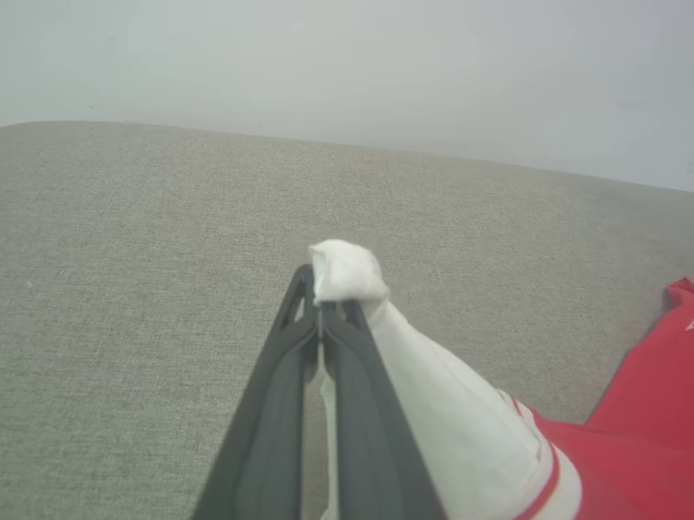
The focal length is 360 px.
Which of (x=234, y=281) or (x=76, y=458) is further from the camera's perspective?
(x=234, y=281)

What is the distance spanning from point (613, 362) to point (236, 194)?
0.31 m

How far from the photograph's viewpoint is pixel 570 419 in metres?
0.21

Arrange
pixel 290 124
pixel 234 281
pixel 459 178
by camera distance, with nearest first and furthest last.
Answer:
pixel 234 281
pixel 459 178
pixel 290 124

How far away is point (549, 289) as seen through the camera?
0.28m

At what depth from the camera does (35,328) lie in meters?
0.19

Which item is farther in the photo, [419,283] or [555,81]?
[555,81]

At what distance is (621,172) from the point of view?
69.1 cm

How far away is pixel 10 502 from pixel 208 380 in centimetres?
9.1

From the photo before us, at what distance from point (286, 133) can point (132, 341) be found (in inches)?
19.03

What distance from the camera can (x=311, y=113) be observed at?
1.895 ft

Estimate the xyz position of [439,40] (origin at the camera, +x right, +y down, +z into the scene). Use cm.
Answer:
(13.8, -32.8, 51.4)

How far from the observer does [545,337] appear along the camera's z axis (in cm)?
24.6

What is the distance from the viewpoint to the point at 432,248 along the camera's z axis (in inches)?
11.52

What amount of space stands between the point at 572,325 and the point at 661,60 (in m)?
0.59

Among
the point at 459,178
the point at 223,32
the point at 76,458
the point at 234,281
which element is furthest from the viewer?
the point at 223,32

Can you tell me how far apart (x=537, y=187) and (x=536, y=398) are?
0.29 meters

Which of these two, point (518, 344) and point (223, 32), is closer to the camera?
point (518, 344)

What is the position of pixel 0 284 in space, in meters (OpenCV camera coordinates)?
(-0.216, 0.016, 0.207)

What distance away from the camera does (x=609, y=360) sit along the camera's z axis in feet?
0.79

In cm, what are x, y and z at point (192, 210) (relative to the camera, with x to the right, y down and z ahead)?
(-12.6, -4.1, 28.4)

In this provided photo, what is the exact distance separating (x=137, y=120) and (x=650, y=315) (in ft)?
2.37

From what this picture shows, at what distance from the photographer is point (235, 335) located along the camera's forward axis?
0.686 ft
